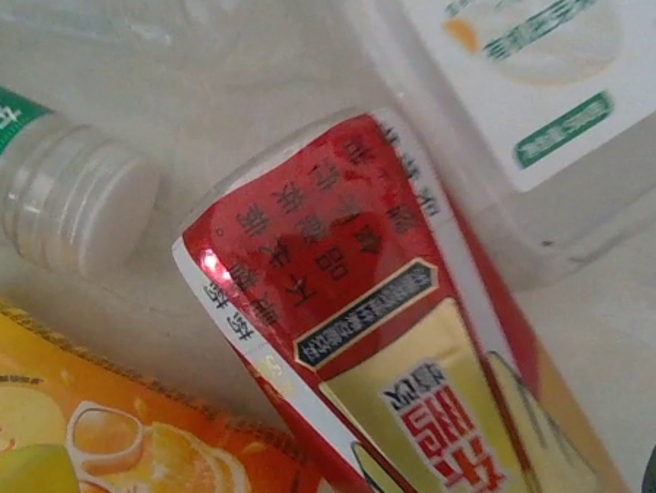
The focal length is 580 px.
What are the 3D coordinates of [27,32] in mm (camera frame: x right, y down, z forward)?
(-100, -71, 194)

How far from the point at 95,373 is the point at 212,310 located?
0.041m

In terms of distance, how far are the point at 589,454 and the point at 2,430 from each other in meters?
0.139

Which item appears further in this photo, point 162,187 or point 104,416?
point 162,187

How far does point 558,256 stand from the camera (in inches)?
5.59

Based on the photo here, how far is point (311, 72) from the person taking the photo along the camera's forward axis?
0.642 ft

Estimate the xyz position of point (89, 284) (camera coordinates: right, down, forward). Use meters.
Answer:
(-0.078, 0.012, 0.191)

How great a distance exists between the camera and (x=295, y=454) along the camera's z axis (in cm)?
15.2

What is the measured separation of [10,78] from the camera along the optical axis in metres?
0.194

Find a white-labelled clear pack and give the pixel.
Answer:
(535, 35)

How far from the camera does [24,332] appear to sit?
151 mm

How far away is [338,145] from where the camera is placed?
0.128 meters

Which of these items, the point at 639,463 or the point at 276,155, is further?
the point at 639,463

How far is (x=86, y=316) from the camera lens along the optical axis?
19.0 centimetres

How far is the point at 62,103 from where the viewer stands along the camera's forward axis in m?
0.193

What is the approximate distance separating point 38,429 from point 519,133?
135 millimetres

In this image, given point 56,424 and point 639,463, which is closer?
point 56,424

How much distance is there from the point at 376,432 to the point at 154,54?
0.470ft
